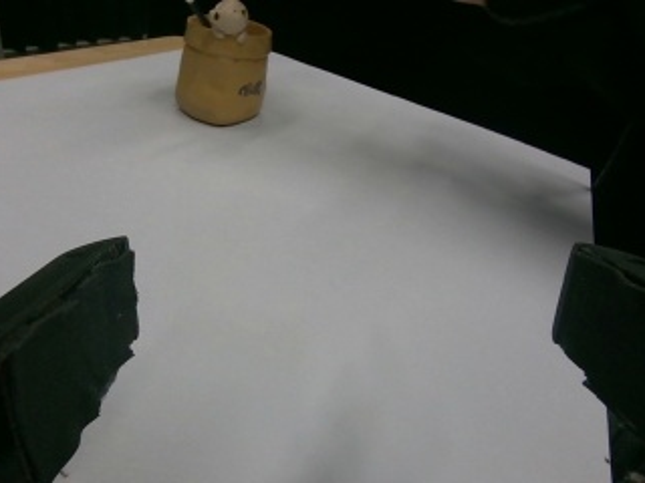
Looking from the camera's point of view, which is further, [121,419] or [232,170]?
[232,170]

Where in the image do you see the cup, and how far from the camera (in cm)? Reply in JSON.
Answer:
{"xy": [222, 71], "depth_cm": 36.4}

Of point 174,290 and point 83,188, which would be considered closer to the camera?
point 174,290

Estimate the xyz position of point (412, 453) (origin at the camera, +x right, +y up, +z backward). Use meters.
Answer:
(0.037, -0.089, -0.183)

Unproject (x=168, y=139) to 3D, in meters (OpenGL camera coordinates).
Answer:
(-0.125, 0.083, -0.349)

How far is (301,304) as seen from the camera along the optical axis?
0.776 ft

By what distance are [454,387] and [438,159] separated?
10.70 inches

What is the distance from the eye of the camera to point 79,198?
0.27 metres

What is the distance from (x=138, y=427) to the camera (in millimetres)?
164

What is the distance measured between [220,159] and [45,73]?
21.2cm

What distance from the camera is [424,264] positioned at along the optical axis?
0.961 feet

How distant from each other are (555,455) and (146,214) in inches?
9.94

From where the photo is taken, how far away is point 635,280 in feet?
0.25

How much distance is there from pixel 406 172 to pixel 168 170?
0.21m

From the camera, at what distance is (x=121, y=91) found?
1.326 feet

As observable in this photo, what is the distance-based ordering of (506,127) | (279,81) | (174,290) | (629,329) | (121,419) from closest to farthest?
(629,329)
(121,419)
(174,290)
(279,81)
(506,127)

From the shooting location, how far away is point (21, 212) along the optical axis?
24.3cm

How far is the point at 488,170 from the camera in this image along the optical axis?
446 millimetres
